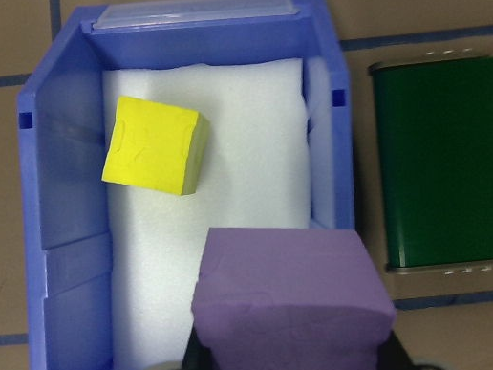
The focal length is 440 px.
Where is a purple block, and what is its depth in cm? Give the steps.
Pixel: (293, 311)
Opposite edges: (194, 317), (394, 317)
Size in pixels = 394 - 194 = 200 px
Real size ≈ 5.9 cm
Distance from the camera = focal length * real size / size in pixels = 440 * 5.9 / 200 = 13.0 cm
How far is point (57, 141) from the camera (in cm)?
30.8
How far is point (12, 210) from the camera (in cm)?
41.3
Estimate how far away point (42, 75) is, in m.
0.298
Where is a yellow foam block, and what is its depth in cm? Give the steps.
Pixel: (158, 143)
Opposite edges: (148, 187), (165, 104)
Size in pixels = sqrt((165 - 148)^2 + (187 - 104)^2) = 85 px
Real size ≈ 6.1 cm
Distance from the camera = focal length * real size / size in pixels = 440 * 6.1 / 85 = 31.6 cm
